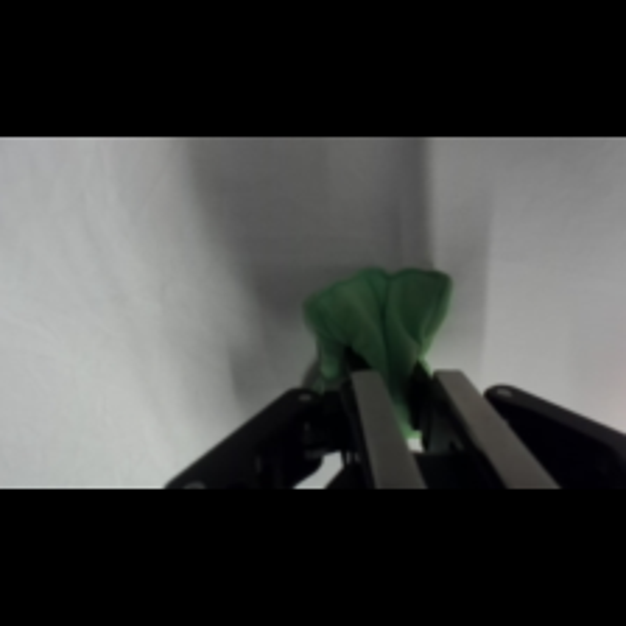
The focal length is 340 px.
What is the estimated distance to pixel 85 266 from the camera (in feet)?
0.539

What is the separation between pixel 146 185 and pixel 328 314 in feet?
0.331

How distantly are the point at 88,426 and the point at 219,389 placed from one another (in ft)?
0.263

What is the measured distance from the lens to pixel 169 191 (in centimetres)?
15.4

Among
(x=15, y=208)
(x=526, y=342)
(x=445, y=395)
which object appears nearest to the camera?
(x=445, y=395)

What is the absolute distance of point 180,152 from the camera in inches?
5.86

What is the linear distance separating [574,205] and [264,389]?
181 millimetres

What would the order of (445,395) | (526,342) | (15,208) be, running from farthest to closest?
(526,342), (15,208), (445,395)

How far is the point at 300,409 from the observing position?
0.102 m

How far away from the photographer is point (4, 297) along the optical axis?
0.168 metres

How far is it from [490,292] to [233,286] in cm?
13.1

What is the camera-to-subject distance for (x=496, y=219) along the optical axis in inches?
6.41

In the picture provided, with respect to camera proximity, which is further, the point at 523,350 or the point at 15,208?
the point at 523,350

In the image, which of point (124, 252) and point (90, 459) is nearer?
point (124, 252)

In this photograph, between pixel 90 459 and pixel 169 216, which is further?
pixel 90 459

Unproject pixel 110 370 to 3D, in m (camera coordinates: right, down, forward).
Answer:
(-0.110, 0.029, 0.183)

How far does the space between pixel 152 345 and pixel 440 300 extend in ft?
0.477

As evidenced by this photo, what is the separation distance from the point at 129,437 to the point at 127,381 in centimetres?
3.7

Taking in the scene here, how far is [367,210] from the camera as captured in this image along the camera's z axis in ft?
0.524

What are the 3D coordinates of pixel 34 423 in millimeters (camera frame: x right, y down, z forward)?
(-159, 61, 192)

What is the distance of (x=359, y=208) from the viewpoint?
0.522 feet

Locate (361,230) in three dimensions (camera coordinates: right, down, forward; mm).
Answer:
(23, -42, 163)

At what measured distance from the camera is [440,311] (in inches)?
5.76
